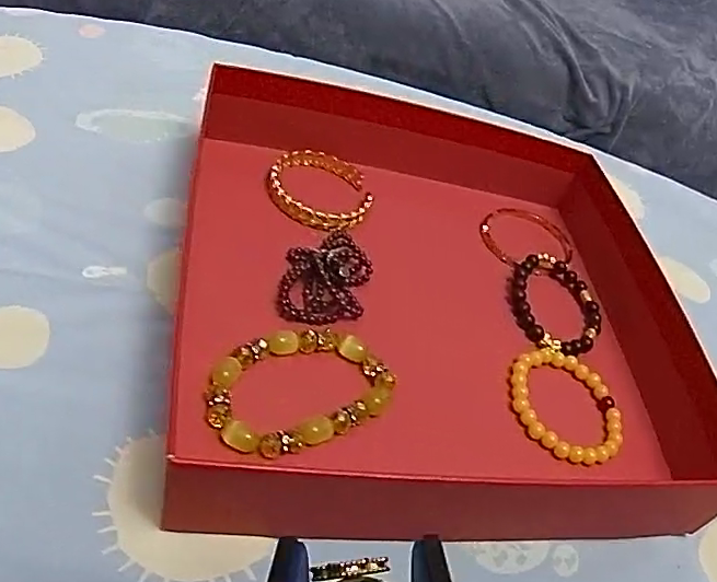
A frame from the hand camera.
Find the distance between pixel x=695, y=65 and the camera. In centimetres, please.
103.2 cm.
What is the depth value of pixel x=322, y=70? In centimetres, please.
48.4 cm.
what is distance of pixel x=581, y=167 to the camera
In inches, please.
16.3 in.
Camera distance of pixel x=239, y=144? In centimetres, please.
37.7 cm.
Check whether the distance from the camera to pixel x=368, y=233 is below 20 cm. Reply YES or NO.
NO.
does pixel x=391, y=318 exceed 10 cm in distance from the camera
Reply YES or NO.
YES.
